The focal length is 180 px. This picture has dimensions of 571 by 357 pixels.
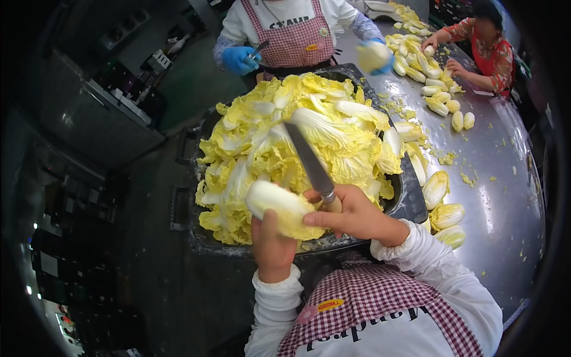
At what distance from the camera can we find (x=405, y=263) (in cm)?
23.8

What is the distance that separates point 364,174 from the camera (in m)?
0.31

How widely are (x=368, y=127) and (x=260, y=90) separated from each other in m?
0.34

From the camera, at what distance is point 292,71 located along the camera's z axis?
2.030ft

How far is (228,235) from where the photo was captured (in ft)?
1.42

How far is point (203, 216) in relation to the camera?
50.2cm

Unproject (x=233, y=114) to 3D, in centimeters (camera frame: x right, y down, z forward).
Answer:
(-14.0, -19.3, 54.1)

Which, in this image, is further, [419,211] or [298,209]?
[419,211]

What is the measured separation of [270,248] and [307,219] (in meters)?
0.07

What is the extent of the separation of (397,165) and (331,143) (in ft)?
0.52

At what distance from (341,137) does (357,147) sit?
0.04 m

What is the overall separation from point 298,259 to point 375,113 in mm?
1114

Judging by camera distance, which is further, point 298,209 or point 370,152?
point 370,152

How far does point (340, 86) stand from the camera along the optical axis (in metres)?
0.45

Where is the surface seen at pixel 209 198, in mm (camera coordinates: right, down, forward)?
(-205, 67, 522)

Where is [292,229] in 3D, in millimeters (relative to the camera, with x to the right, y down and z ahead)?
(20, 74, 243)

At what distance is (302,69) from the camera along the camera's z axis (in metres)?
0.60

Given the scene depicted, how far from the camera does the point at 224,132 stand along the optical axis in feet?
1.73

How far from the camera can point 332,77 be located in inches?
21.00

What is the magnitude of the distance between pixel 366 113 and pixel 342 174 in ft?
0.58
